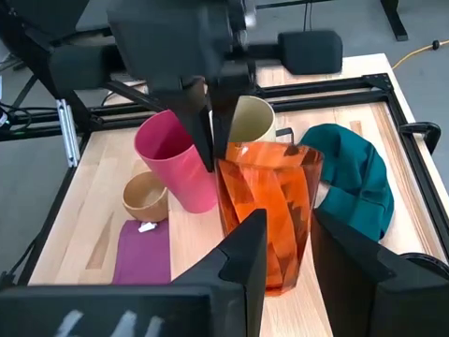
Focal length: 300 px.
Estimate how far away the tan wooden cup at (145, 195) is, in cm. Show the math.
Real size ≈ 9.4 cm
Endpoints: (145, 172), (145, 221)
Size in pixels = 221 − 172 = 49 px
Depth = focal length × real size / size in pixels = 300 × 9.4 / 49 = 57.6 cm
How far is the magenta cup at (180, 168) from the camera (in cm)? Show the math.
Real size ≈ 13.7 cm
Endpoints: (146, 121), (210, 208)
Size in pixels = √((210 − 146)² + (208 − 121)²) = 108 px
Depth = focal length × real size / size in pixels = 300 × 13.7 / 108 = 38.1 cm
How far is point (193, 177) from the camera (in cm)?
34.7
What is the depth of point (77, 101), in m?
0.699
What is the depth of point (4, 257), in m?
1.541
